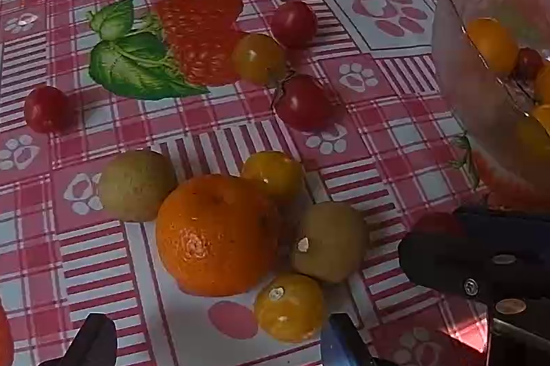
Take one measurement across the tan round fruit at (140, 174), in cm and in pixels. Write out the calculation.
Physical size ≈ 2.6 cm
Opposite edges: (114, 216), (155, 152)
Size in pixels = √((155 − 114)² + (216 − 152)²) = 76 px
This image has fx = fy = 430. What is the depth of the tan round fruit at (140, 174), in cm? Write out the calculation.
Depth = focal length × physical size ÷ size in pixels = 430 × 2.6 ÷ 76 = 14.7 cm
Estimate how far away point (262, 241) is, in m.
0.123
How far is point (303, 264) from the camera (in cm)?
13.3
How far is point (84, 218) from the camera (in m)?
0.155
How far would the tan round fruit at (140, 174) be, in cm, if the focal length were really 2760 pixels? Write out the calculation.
Depth = focal length × physical size ÷ size in pixels = 2760 × 2.6 ÷ 76 = 94.4 cm
